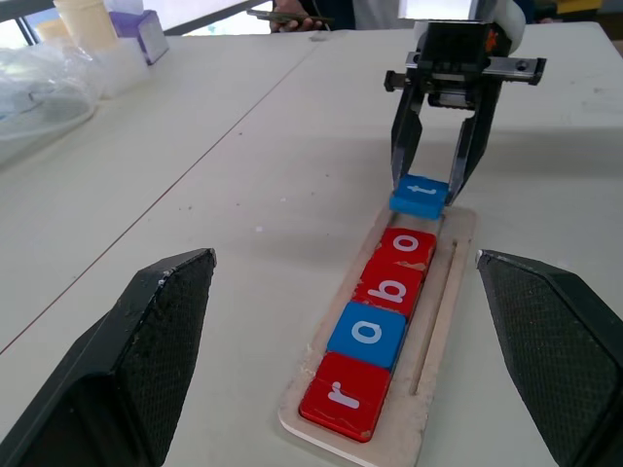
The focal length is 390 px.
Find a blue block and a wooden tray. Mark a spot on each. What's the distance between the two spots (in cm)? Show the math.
Blue block: at (368, 333), depth ≈ 18.9 cm
Wooden tray: at (394, 445), depth ≈ 15.5 cm
Gap in the image plane ≈ 3.8 cm
Depth gap = 18.9 − 15.5 = 3.4 cm
Total distance = √(gap in the image plane² + depth gap²) = √(3.8² + 3.4²) = 5.1 cm
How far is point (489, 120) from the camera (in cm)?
23.3
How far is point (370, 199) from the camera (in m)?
0.285
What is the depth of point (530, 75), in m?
0.215
